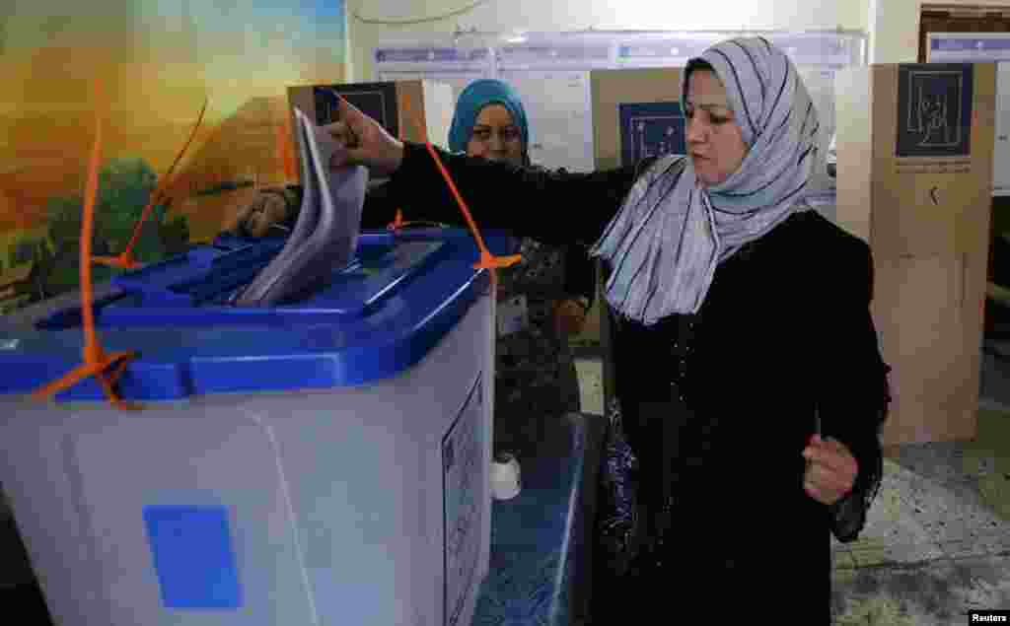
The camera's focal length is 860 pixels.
> Report the depth value at the orange zip tie at (87, 295). Round it.
0.9m
> For my depth test, please say which of the white and black striped headscarf at (726, 211) and point (152, 522) is the farther object.
the white and black striped headscarf at (726, 211)
> Checking: how far is the folded ballot paper at (314, 223) from my camera right now? Round it.
1.1m
> Estimate depth: point (1001, 514). Round it.
2.9m
> I'd like to know how much farther the cardboard voting booth at (923, 231) is than the teal blue headscarf at (474, 108) from where the camera is. Round it.
0.9m
> Determine whether the woman in teal headscarf at (524, 285) is positioned at a distance of less than 5m from the camera. Yes or no?
yes
> What is the distance between the camera and point (98, 379)? Round it.
0.9m
